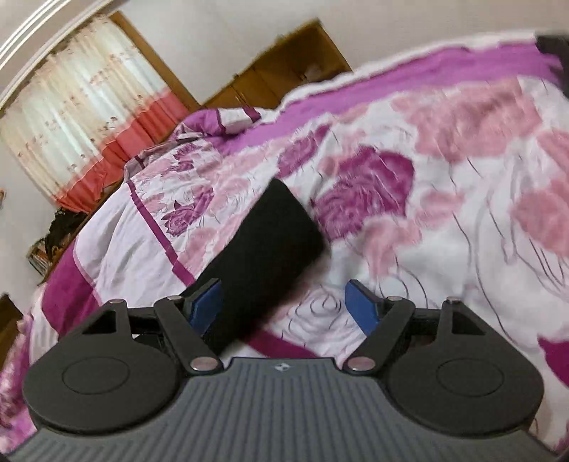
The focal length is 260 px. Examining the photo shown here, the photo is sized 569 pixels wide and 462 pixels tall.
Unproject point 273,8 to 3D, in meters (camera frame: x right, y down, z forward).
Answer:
(-0.100, -1.728, 1.604)

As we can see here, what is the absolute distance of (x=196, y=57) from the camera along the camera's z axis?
2.299 meters

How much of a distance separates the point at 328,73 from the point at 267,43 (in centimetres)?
71.9

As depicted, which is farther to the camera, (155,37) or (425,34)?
(155,37)

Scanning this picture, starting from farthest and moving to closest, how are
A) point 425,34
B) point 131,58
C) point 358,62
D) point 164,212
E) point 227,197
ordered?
point 131,58 → point 358,62 → point 425,34 → point 164,212 → point 227,197

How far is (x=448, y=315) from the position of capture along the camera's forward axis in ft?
0.241

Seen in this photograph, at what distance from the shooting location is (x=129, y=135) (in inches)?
84.55

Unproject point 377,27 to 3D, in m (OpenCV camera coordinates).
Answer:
(0.570, -1.239, 1.253)

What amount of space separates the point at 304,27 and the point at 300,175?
1.854m

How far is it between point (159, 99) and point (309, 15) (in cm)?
162.6

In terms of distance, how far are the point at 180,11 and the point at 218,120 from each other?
2485 millimetres

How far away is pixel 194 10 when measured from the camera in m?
2.099

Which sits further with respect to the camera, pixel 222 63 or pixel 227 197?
pixel 222 63

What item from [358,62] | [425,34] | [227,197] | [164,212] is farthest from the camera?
[358,62]

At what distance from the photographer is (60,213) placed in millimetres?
1934

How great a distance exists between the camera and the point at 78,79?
1.763 m

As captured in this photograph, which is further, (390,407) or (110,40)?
(110,40)

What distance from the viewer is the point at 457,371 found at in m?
0.046

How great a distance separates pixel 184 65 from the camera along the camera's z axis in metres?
2.269

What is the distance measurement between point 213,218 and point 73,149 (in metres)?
2.727

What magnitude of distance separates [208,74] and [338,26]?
1549 mm

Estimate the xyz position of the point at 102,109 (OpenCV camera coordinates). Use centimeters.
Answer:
(-179.4, -113.1, 197.8)

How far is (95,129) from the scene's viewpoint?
6.550 feet
